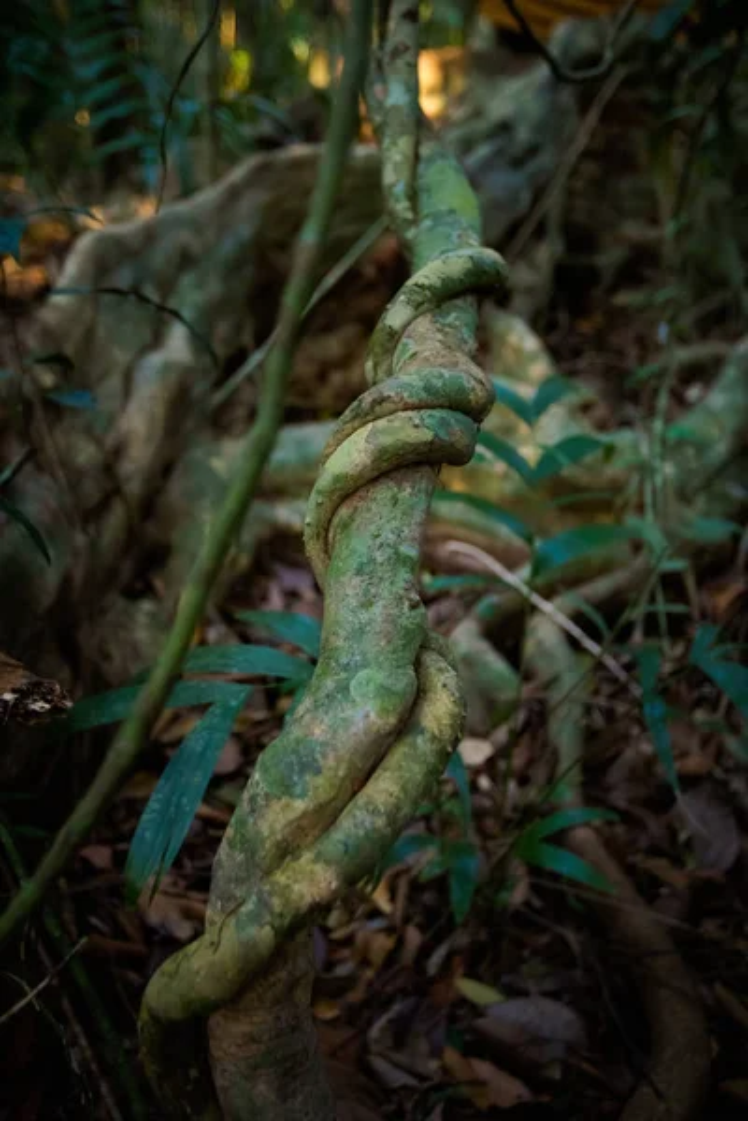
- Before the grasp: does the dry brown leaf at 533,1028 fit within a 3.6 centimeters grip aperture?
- nope
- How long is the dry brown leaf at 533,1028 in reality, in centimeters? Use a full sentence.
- In the real world, the longest dimension of the dry brown leaf at 533,1028 is about 9.3 centimeters.
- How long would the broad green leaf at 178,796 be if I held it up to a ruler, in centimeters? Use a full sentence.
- The overall length of the broad green leaf at 178,796 works out to 16.6 centimeters.
